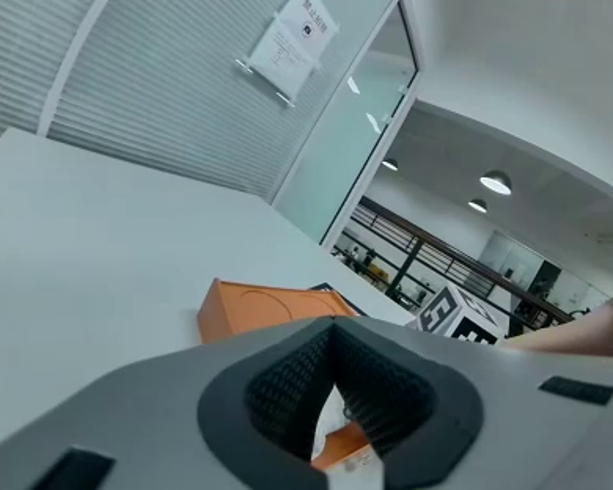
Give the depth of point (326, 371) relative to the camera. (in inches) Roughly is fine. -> 4 in
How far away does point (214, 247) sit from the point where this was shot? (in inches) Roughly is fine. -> 22 in
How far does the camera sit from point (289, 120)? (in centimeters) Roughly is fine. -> 108 cm
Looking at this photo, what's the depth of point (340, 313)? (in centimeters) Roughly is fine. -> 44 cm
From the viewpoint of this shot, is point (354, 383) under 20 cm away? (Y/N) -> Y
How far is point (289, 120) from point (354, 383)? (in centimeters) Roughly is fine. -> 121 cm
